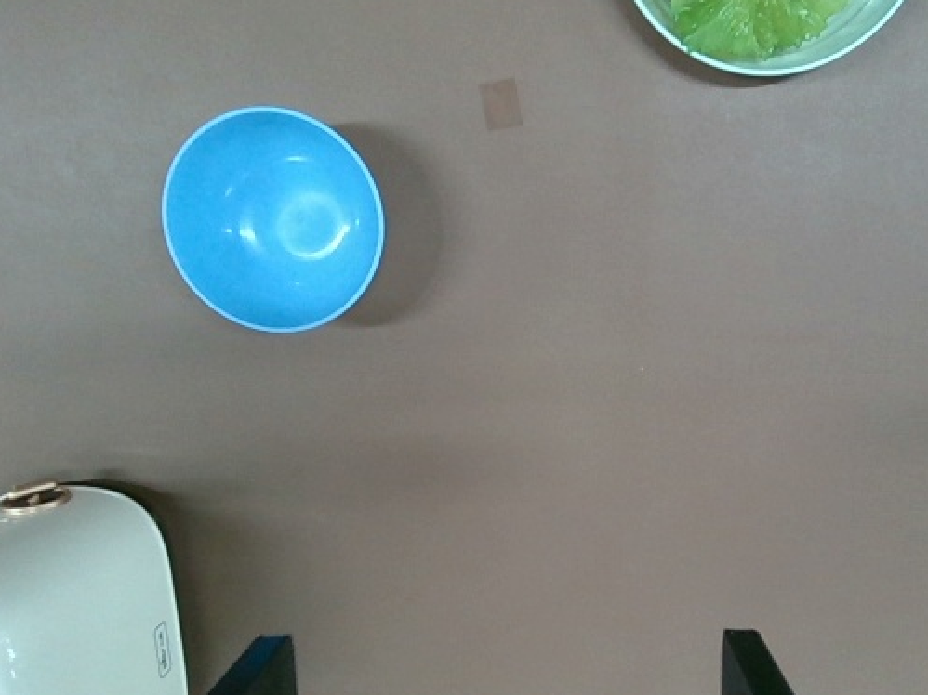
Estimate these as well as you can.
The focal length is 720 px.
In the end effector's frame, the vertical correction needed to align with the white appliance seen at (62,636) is 11.4 centimetres down.
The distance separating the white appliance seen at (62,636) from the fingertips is 39.2 centimetres.
